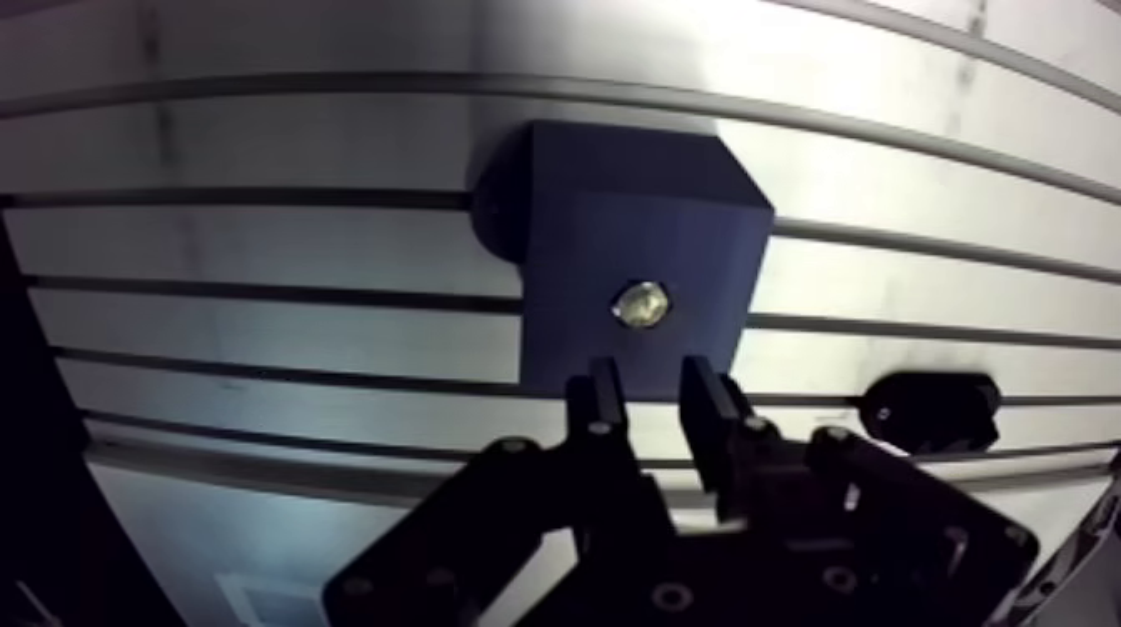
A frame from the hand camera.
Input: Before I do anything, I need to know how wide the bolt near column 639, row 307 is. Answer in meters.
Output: 0.018 m
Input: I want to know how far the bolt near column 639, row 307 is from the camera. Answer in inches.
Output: 7.9 in
